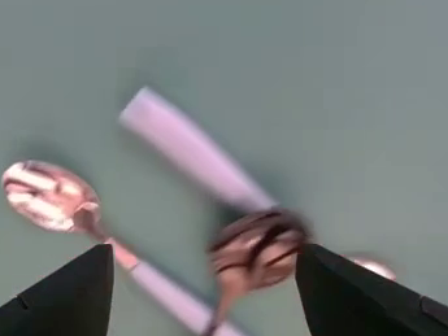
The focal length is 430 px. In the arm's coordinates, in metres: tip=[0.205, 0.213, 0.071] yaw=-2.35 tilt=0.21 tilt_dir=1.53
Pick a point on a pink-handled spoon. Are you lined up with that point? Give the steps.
Pink-handled spoon: at (191, 165)
Spot straight below the gripper: (230, 161)
Error right in the picture ≈ -0.016 m
Error up in the picture ≈ -0.003 m
Picture right, in the arm's axes = (cos(yaw), sin(yaw)) = (cos(-2.35), sin(-2.35)) = (-0.703, -0.711)
Picture up, in the arm's axes = (-sin(yaw), cos(yaw)) = (0.711, -0.703)
Move = error right · picture right + error up · picture up = -0.016 · (-0.703, -0.711) + (-0.003) · (0.711, -0.703) = (0.009, 0.013) m
Goal = tip + move = (0.205, 0.213) + (0.009, 0.013) = (0.214, 0.226) m
Distance to move = √(0.009² + 0.013²) = 0.016 m
Lined up (within 0.02 m)? 0.016 < 0.02, so yes
